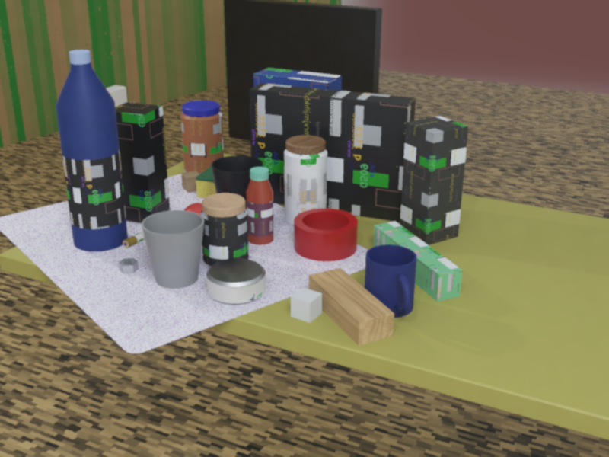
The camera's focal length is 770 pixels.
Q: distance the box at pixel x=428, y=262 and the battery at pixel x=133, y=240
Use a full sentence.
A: The straight-line distance between the box at pixel x=428, y=262 and the battery at pixel x=133, y=240 is 48 cm.
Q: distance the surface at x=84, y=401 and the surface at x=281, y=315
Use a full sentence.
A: The straight-line distance between the surface at x=84, y=401 and the surface at x=281, y=315 is 121 cm.
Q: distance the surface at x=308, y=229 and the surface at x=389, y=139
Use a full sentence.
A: The straight-line distance between the surface at x=308, y=229 and the surface at x=389, y=139 is 23 cm.
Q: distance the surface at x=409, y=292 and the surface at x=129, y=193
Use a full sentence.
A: The straight-line distance between the surface at x=409, y=292 and the surface at x=129, y=193 is 56 cm.
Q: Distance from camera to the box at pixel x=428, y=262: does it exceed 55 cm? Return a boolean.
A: True
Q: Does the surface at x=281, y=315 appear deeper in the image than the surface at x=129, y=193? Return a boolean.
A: False
